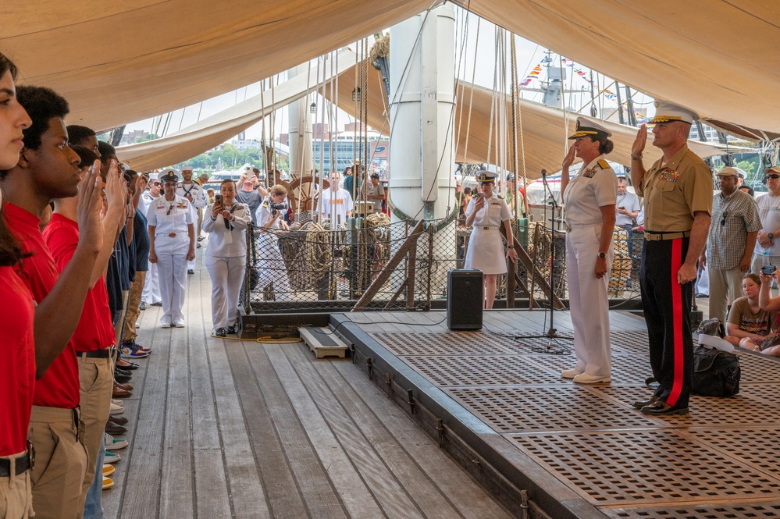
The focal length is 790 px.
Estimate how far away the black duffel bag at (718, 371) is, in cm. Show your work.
Edges: (714, 348), (714, 396)
Physical size ≈ 26.1 cm
Apparent size = 396 − 348 = 48 px
Depth = focal length × physical size / apparent size = 790 × 26.1 / 48 = 429.6 cm
